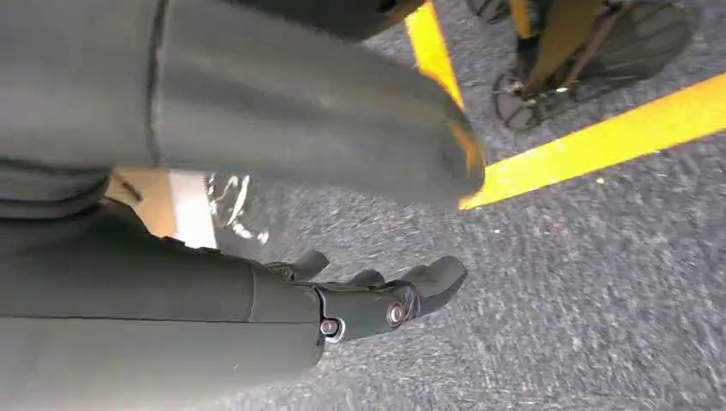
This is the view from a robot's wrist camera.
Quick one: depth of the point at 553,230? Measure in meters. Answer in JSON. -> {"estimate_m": 0.557}
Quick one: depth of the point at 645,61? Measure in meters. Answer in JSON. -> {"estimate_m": 0.457}
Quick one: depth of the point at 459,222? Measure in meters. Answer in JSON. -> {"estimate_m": 0.656}
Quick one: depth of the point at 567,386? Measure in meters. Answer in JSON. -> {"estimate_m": 0.561}
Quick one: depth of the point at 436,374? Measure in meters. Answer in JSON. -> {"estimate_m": 0.714}
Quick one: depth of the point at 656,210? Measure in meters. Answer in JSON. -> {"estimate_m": 0.474}
